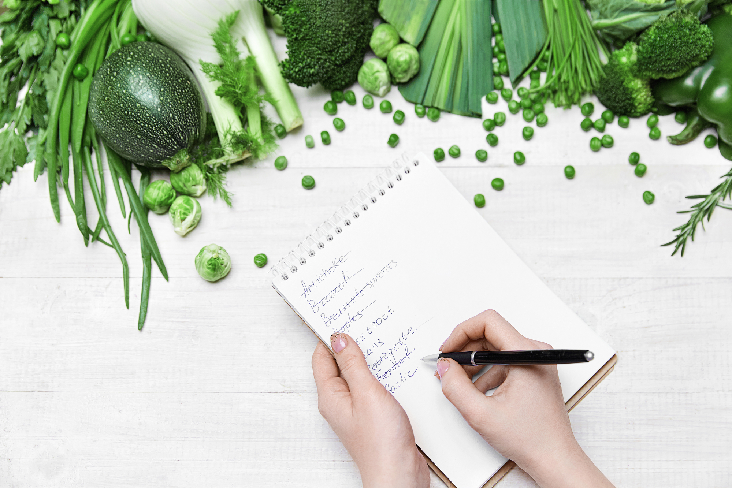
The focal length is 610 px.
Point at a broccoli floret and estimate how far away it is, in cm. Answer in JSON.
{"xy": [673, 45], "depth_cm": 51.9}
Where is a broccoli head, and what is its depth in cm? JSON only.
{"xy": [624, 84], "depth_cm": 54.8}
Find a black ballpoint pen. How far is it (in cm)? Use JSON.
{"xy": [517, 356], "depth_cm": 41.6}
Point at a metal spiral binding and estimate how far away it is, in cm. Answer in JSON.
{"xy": [345, 216], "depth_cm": 52.4}
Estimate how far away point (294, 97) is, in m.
0.577
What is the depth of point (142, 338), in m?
0.548
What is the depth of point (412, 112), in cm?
57.7
